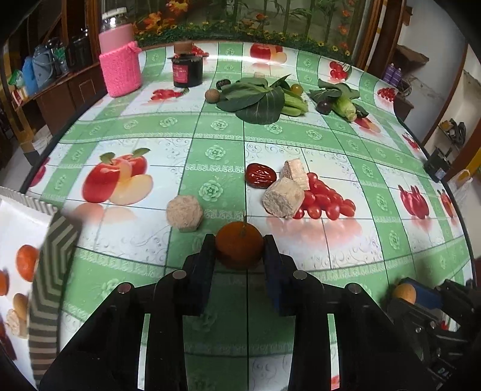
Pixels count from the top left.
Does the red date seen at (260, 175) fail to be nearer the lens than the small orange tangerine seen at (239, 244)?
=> yes
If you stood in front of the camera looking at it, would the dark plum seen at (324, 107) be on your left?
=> yes
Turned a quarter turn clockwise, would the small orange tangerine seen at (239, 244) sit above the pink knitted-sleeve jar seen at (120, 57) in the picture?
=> no
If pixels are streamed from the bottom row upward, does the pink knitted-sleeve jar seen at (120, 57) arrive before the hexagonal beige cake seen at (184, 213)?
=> no
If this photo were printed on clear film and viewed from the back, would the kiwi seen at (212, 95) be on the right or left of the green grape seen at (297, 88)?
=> right
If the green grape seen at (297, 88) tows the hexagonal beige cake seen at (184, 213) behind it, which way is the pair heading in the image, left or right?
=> right
